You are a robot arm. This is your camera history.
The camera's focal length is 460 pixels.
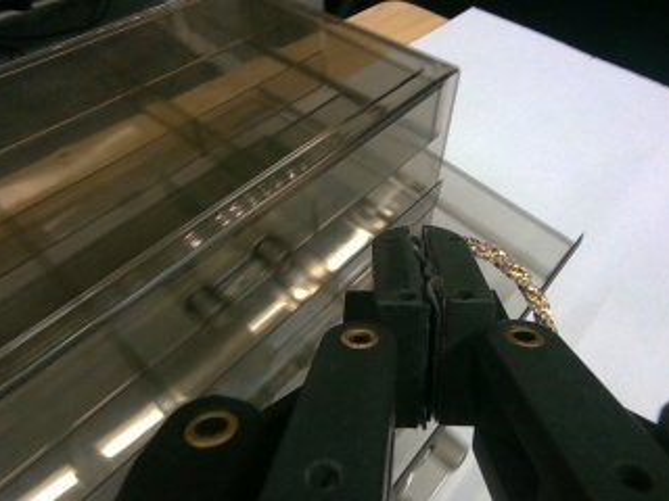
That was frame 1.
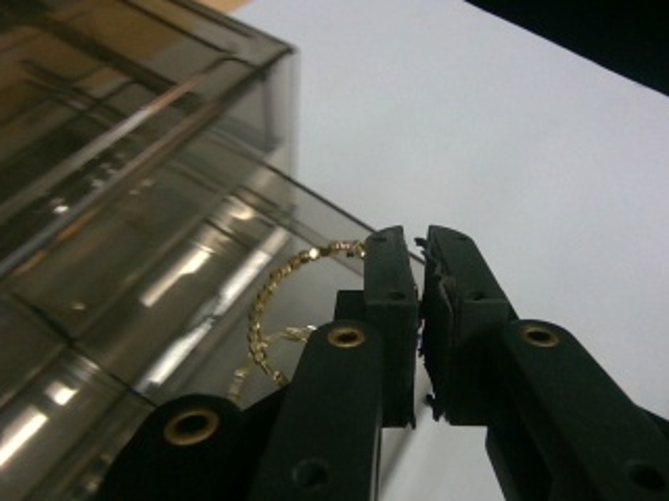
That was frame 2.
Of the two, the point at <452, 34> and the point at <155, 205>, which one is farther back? the point at <452, 34>
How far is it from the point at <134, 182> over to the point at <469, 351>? 2.9 in
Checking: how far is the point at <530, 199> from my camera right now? 9.4 in
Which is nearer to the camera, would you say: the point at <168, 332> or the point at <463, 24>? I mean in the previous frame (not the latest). the point at <168, 332>
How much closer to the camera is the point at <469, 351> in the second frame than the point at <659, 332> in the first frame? 5.6 in
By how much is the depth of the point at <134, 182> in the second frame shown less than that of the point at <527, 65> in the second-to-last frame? 10.9 in
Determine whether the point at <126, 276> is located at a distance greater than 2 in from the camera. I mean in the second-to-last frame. yes
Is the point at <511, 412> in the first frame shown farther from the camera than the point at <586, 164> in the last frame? no
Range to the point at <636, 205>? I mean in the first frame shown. 10.7 in
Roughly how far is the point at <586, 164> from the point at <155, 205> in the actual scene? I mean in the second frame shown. 9.7 in
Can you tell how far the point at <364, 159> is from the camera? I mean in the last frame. 9.6 in
